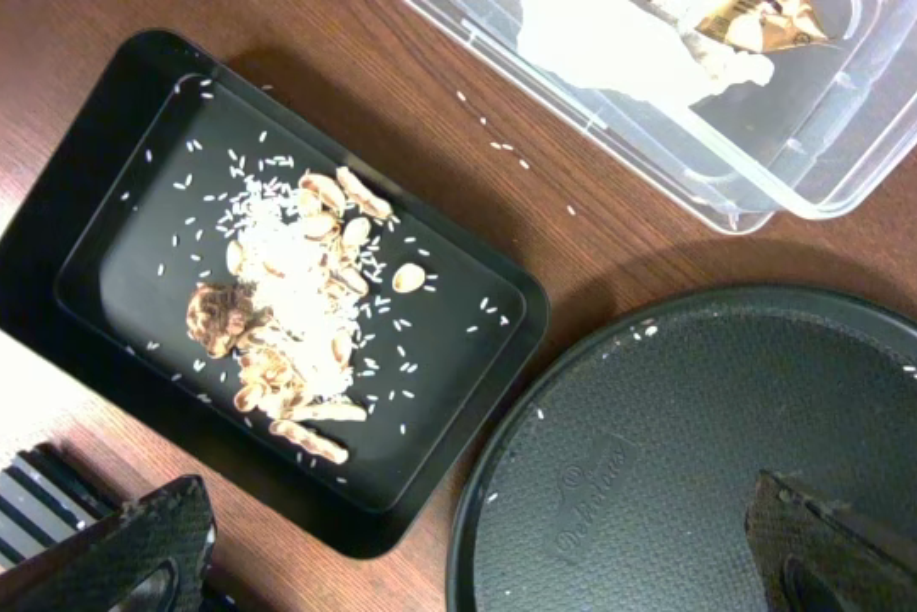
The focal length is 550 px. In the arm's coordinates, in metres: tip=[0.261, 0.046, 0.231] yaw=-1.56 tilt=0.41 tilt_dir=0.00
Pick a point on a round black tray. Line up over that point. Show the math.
Round black tray: pixel (746, 379)
Spot straight below the gripper: (481, 346)
Gap right in the picture: about 0.162 m
Gap up in the picture: about -0.020 m
Picture right, in the arm's axes = (cos(yaw), sin(yaw)) = (cos(-1.56), sin(-1.56)) = (0.011, -1.000)
Picture up, in the arm's axes = (-sin(yaw), cos(yaw)) = (1.000, 0.011)
Move = gap right * picture right + gap up * picture up = 0.162 * (0.011, -1.000) + (-0.020) * (1.000, 0.011) = (-0.018, -0.162) m
New position = tip + move = (0.261, 0.046) + (-0.018, -0.162) = (0.243, -0.116) m
Distance to move = sqrt((-0.018)^2 + (-0.162)^2) = 0.163 m
Lined up before moving (within 0.02 m)? 0.163 >= 0.02, so no
